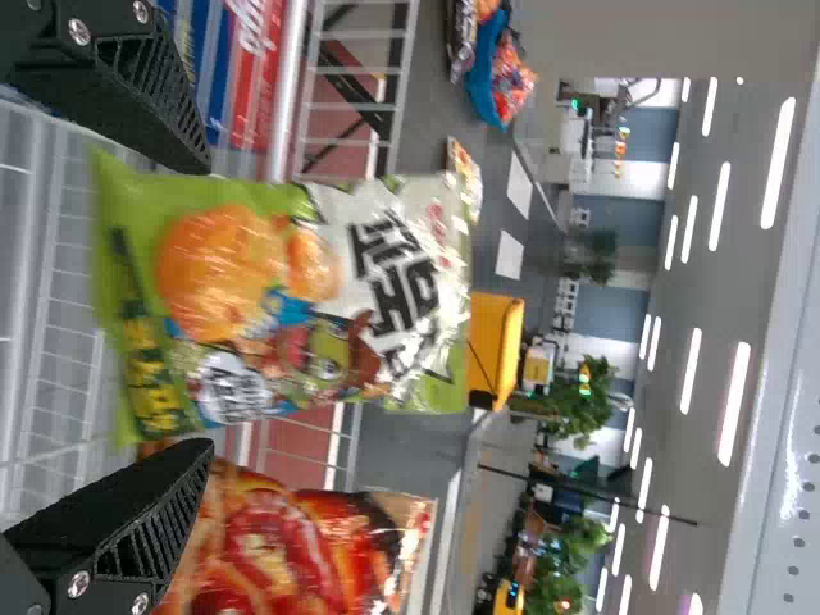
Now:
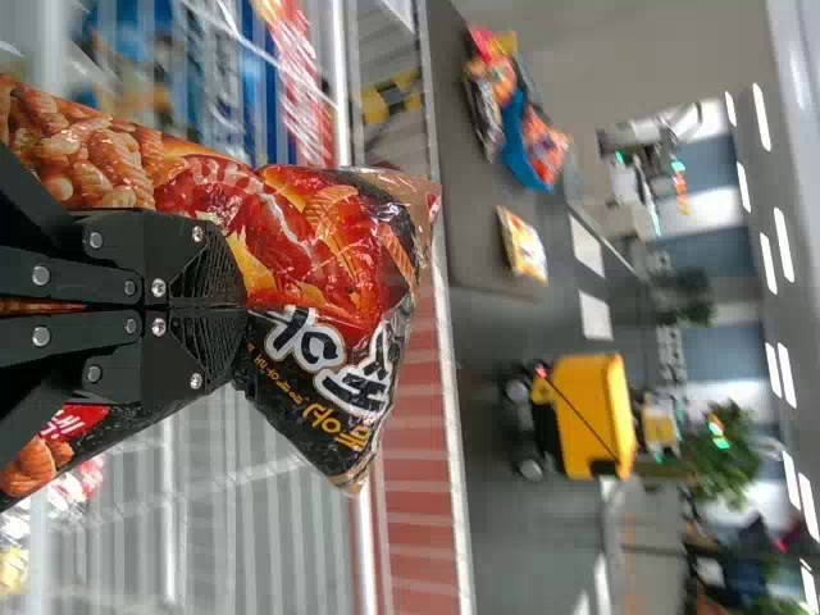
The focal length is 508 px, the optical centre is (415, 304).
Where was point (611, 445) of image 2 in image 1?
[493, 377]
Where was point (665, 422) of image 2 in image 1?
[544, 364]
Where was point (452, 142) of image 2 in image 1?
[419, 52]
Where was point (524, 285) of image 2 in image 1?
hidden
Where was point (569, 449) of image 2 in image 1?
hidden
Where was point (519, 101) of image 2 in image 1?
[499, 22]
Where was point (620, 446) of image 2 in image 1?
[501, 380]
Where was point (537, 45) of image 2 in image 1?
out of view
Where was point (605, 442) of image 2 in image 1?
[488, 374]
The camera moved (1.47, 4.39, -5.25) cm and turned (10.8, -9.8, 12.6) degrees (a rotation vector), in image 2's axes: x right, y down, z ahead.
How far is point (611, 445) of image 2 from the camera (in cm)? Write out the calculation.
Match in image 1: (493, 377)
Lens distortion: small
Corrected for the turn = (493, 377) rotated by (-10.8, 9.8, -12.6) degrees = (617, 453)
Parallax in y = 453 - 445 = 8 px, too small to triangulate
Estimated depth: about 302.3 cm
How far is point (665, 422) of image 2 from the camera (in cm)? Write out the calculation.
Match in image 1: (544, 364)
Lens distortion: small
Corrected for the turn = (544, 364) rotated by (-10.8, 9.8, -12.6) degrees = (671, 428)
Parallax in x = 671 - 665 = 6 px, too small to triangulate
Estimated depth: about 712.3 cm
